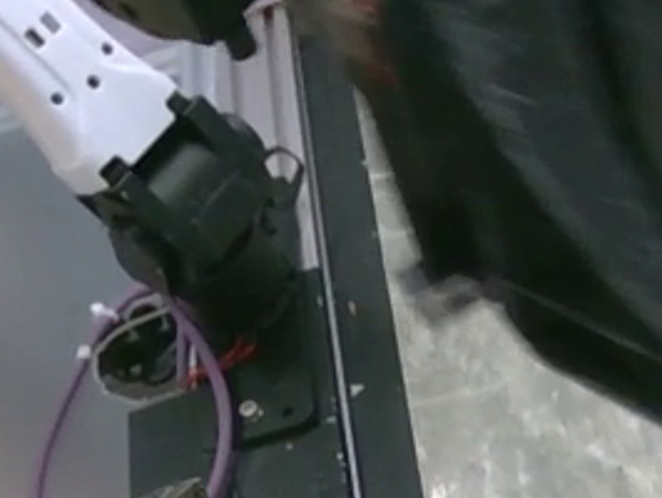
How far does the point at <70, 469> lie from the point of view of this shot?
approximately 598 millimeters
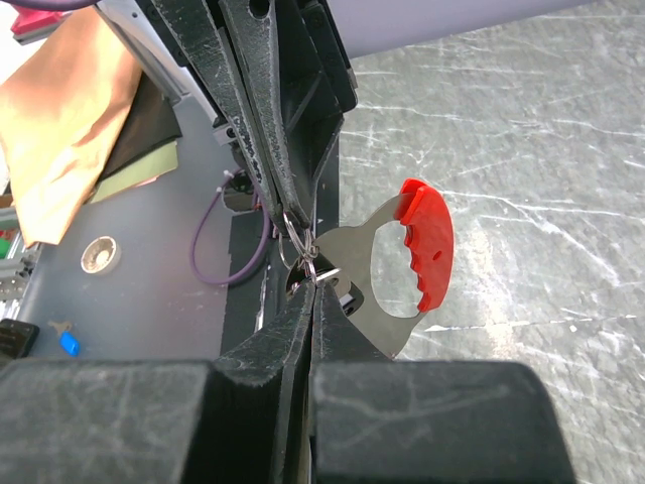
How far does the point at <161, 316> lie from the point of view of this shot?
approximately 556 millimeters
